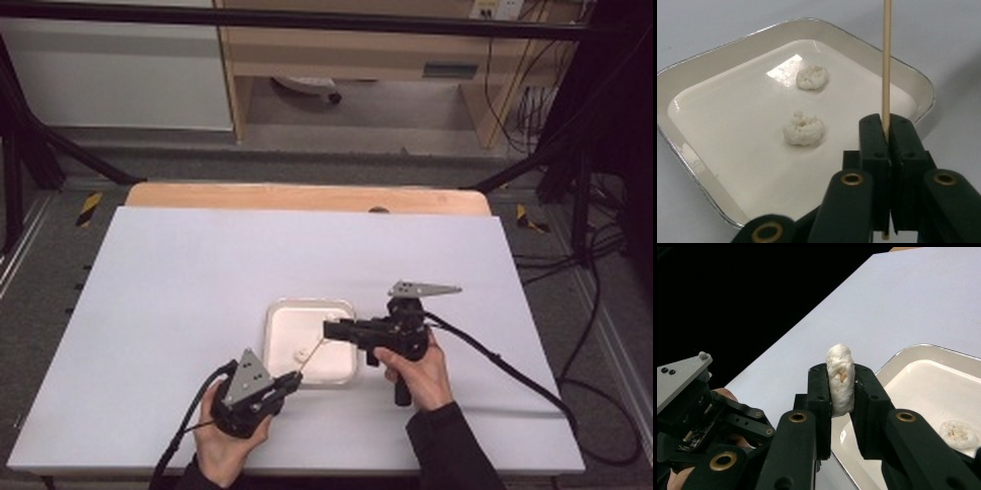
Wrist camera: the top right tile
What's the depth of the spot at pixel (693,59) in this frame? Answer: Approx. 8.1 in.
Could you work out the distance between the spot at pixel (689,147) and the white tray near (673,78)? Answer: Approx. 2.4 in.
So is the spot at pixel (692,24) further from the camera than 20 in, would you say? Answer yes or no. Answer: No.
